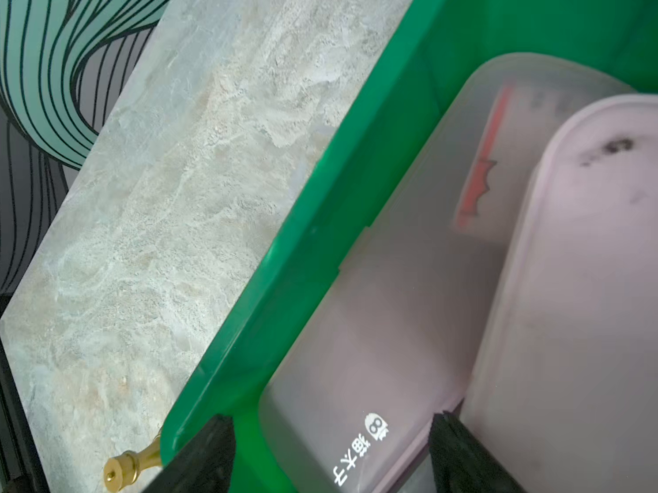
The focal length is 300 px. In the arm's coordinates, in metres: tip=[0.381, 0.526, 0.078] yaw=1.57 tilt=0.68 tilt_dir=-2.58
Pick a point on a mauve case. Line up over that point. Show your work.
Mauve case: pixel (390, 322)
Where the gripper would land: (365, 387)
Gap right in the picture: about 0.013 m
Gap up in the picture: about 0.029 m
Picture right, in the arm's axes = (cos(yaw), sin(yaw)) = (cos(1.57), sin(1.57)) = (0.001, 1.000)
Picture up, in the arm's axes = (-sin(yaw), cos(yaw)) = (-1.000, 0.001)
Move = gap right * picture right + gap up * picture up = 0.013 * (0.001, 1.000) + 0.029 * (-1.000, 0.001) = (-0.029, 0.013) m
Goal = tip + move = (0.381, 0.526) + (-0.029, 0.013) = (0.352, 0.539) m
Distance to move = sqrt((-0.029)^2 + 0.013^2) = 0.032 m
Lined up to begin with (within 0.02 m)? 0.032 >= 0.02, so no
